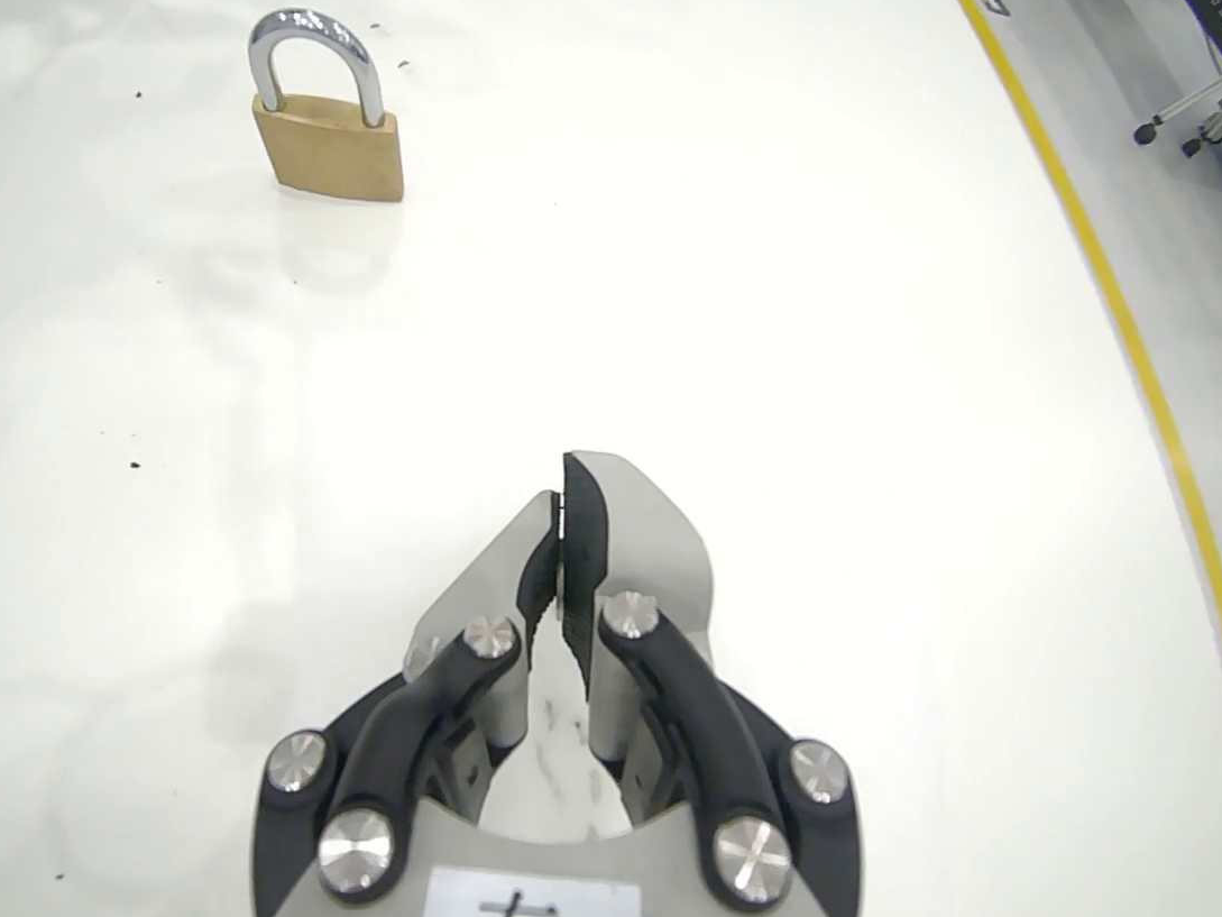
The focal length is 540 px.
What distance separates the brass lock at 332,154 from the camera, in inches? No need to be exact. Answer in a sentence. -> The brass lock at 332,154 has a depth from the camera of 7 in.
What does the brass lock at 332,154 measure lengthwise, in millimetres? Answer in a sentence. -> Along its longest axis, the brass lock at 332,154 measures 60 mm.
